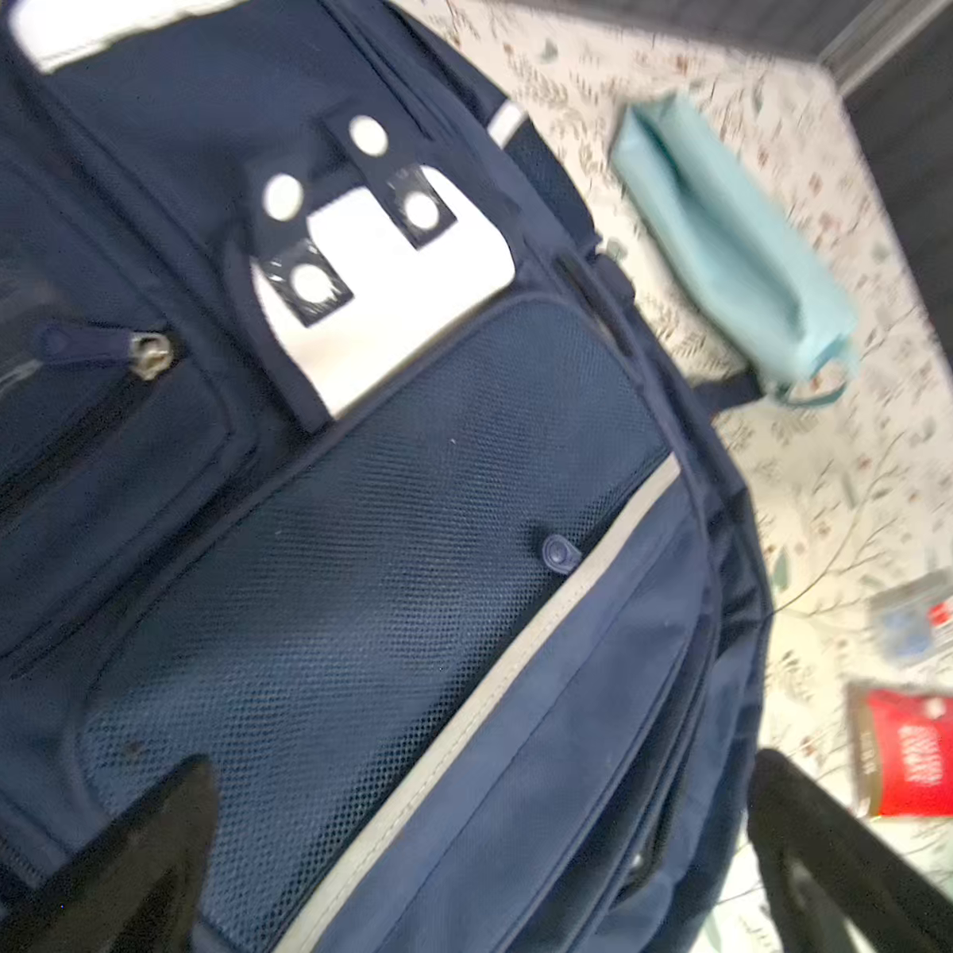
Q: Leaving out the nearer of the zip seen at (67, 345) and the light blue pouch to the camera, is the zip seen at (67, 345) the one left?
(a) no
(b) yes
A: a
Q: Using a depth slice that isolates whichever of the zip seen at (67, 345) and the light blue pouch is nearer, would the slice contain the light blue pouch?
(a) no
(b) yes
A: a
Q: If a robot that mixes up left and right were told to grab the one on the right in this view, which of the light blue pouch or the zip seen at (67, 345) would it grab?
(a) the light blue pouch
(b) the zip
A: b
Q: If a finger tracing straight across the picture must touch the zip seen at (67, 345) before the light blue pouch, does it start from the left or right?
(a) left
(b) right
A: a
